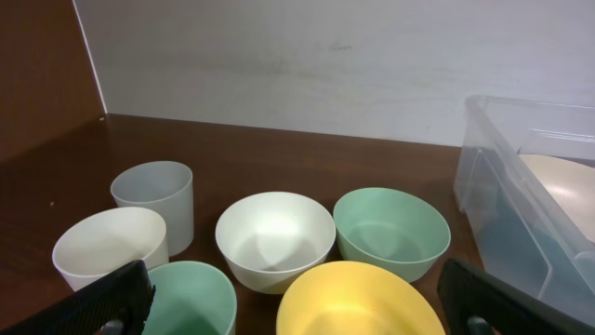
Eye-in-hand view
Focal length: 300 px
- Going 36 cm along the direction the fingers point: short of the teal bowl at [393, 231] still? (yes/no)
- no
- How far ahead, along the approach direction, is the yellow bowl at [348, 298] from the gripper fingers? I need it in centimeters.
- 11.8 cm
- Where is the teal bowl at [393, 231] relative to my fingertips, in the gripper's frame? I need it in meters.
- 0.115 m to the right; 0.158 m down; 0.225 m forward
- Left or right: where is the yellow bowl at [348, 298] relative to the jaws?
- right
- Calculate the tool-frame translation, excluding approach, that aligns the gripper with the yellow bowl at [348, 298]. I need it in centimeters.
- 4.4 cm to the right; 14.8 cm down
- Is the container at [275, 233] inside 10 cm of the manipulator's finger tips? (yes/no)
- no
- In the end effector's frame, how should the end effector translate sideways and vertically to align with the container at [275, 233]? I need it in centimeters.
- 2.7 cm to the left; 15.1 cm down
